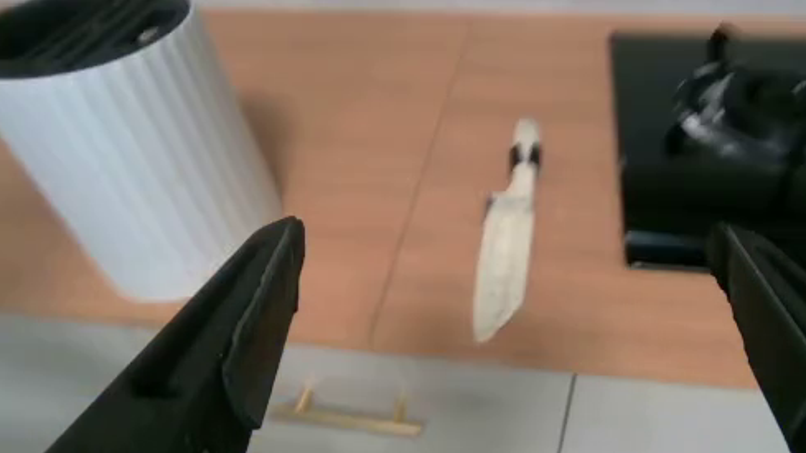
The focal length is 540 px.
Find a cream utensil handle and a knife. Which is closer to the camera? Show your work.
Cream utensil handle: at (310, 414), depth ≈ 58.0 cm
Knife: at (511, 216), depth ≈ 46.9 cm
Depths: 46.9 < 58.0
Closer to the camera: knife
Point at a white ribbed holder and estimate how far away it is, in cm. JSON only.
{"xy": [122, 132], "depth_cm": 34.3}
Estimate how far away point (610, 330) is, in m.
0.41
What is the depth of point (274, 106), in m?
0.62
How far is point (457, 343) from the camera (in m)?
0.41
